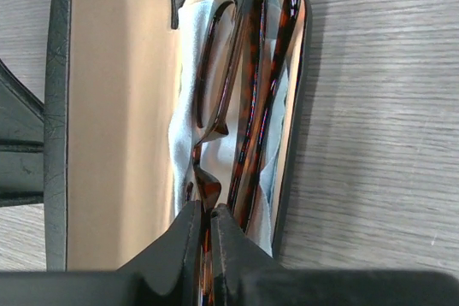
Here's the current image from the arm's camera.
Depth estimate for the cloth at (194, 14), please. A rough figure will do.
about 15 cm

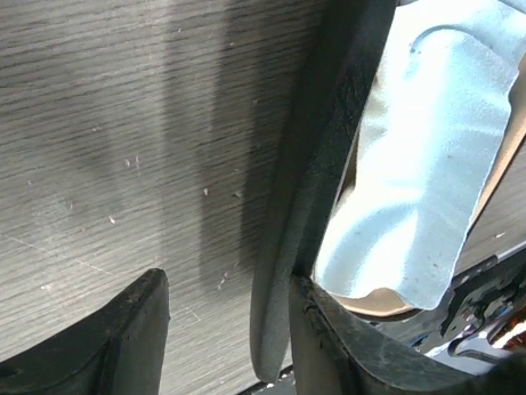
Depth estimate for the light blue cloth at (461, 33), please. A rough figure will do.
about 16 cm

